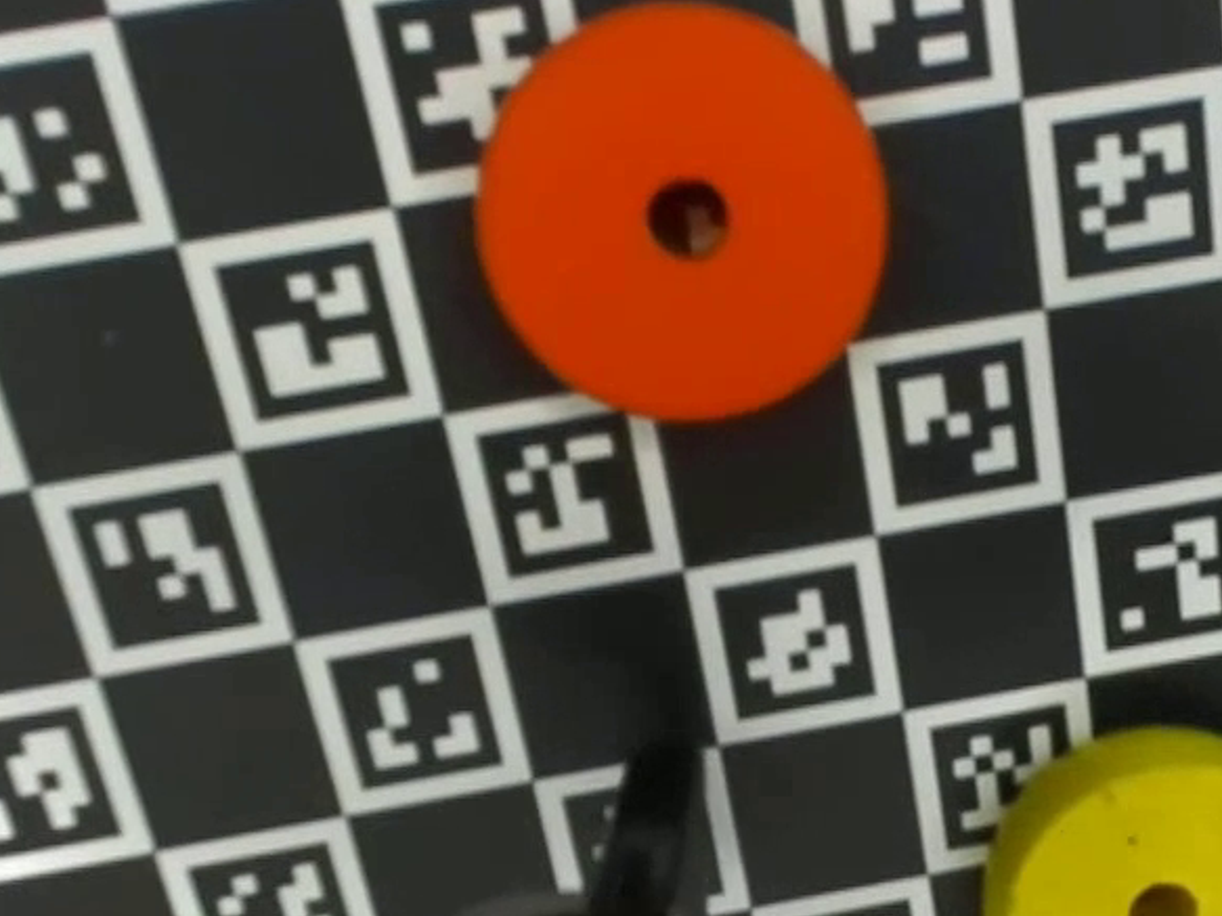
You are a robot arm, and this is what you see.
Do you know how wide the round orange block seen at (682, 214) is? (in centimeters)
4 centimetres
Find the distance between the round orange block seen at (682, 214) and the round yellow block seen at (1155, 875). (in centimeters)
8 centimetres
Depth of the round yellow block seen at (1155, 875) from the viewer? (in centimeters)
16 centimetres
